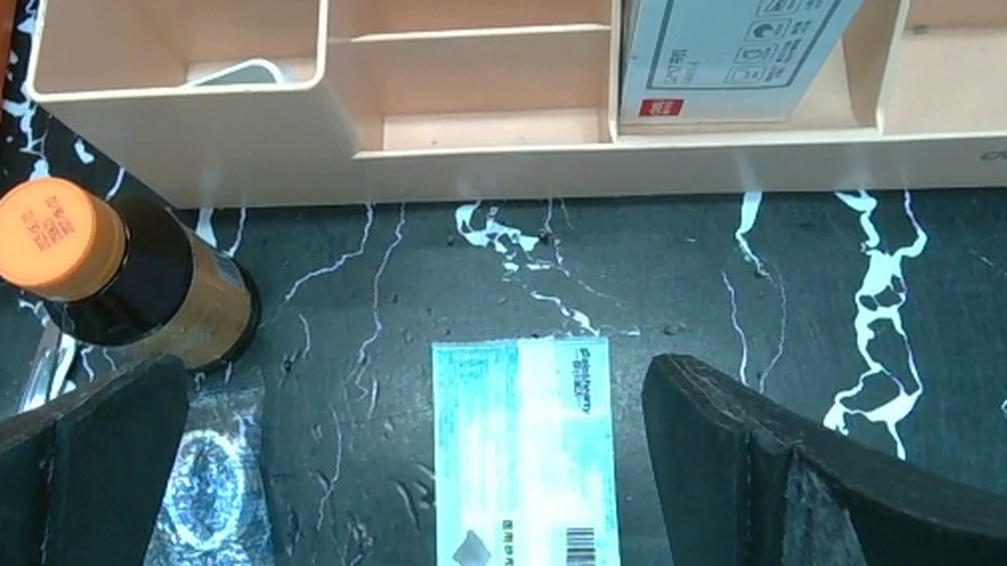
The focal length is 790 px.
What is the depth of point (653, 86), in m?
0.23
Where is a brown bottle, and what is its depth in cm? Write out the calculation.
Position in the image: (124, 276)
Edge pixels: (104, 346), (141, 197)
Span in pixels = √((141 − 104)² + (346 − 197)²) = 154 px
True span ≈ 4.3 cm
Distance from the camera = focal length × true span / span in pixels = 790 × 4.3 / 154 = 22.1 cm
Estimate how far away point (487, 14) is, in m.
0.27
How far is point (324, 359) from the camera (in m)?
0.28
